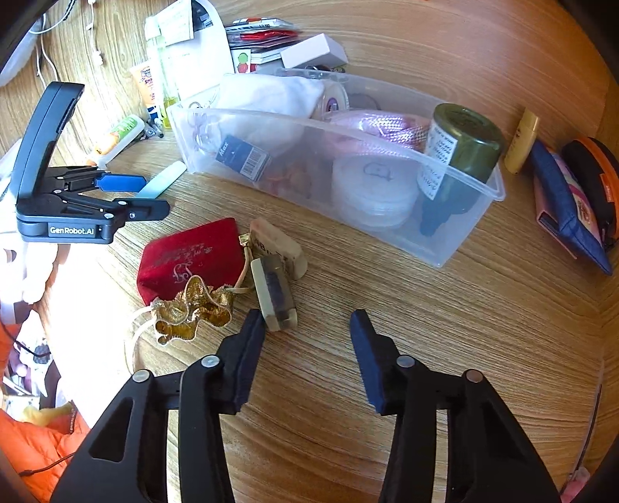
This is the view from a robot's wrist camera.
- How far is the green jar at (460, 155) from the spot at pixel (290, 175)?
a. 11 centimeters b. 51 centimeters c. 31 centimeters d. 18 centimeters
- a.
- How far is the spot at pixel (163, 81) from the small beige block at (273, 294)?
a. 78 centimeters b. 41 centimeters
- b.
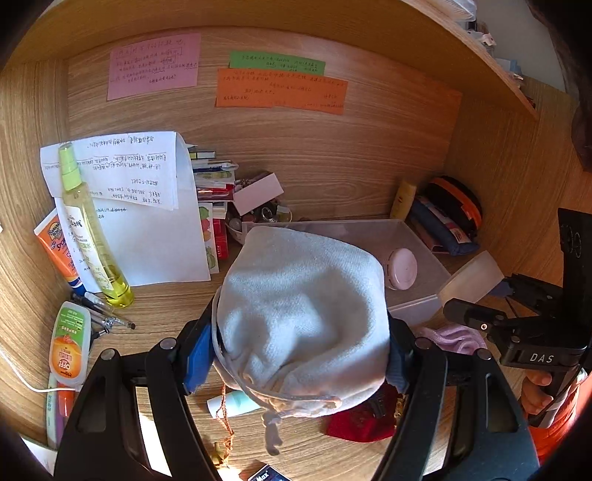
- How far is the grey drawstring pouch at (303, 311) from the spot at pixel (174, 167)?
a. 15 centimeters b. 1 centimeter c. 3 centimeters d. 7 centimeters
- a.
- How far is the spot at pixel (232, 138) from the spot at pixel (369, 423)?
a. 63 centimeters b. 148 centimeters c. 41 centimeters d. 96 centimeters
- c.
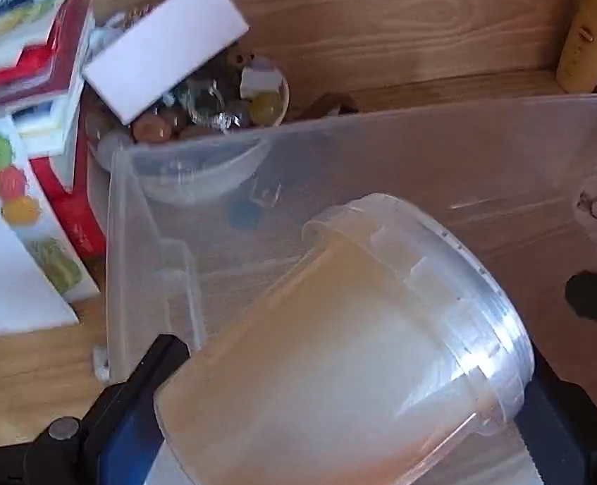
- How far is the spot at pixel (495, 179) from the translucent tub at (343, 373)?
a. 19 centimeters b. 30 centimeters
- a.
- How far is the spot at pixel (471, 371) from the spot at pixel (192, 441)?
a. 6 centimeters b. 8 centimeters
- a.
